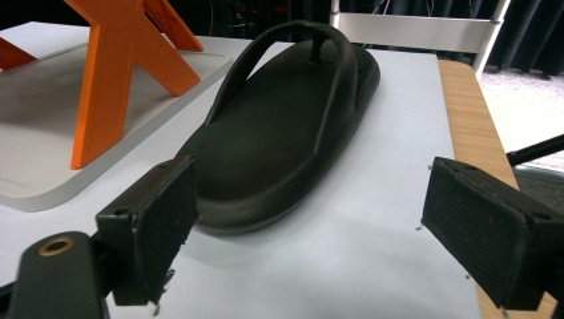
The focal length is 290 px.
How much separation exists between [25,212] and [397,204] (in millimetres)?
226

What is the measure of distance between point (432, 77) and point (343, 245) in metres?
0.251

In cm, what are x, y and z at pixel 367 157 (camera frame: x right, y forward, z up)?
(6.3, 21.0, 0.2)

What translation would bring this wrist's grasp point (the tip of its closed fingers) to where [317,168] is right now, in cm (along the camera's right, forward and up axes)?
(1.2, 5.8, 0.4)

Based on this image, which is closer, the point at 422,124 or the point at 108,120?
the point at 108,120

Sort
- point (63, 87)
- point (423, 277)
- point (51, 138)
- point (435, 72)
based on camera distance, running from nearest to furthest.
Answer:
point (423, 277), point (51, 138), point (63, 87), point (435, 72)

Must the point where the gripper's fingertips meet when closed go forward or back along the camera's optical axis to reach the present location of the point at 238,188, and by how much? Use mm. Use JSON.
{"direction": "forward", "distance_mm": 45}

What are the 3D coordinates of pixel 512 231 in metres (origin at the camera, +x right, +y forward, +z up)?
(0.054, 0.066, -0.017)

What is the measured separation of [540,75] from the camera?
1.760m

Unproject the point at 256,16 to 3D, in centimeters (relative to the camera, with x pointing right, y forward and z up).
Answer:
(-14.4, 167.9, 84.0)

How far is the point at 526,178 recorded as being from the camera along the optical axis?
1052mm

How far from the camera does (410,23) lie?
1.333 meters

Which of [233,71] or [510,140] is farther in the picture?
[510,140]

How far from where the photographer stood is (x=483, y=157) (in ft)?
0.763

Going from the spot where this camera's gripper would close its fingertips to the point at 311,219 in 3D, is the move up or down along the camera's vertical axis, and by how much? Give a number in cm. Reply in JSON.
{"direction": "down", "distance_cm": 2.6}

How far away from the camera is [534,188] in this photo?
101.8 cm

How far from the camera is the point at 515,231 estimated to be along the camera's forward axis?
6.5 centimetres

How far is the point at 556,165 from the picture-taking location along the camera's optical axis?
3.518 ft

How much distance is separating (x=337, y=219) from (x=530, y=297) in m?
0.102

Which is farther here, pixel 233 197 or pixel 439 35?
pixel 439 35

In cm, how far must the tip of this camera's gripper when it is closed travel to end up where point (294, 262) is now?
5.5

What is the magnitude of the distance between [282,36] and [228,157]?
0.465 feet

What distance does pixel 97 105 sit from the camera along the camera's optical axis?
188mm

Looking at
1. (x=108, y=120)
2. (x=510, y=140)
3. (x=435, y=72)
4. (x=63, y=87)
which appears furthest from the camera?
(x=510, y=140)

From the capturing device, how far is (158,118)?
0.798 ft

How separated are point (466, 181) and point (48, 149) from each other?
0.257m

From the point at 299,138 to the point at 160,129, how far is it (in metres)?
0.125
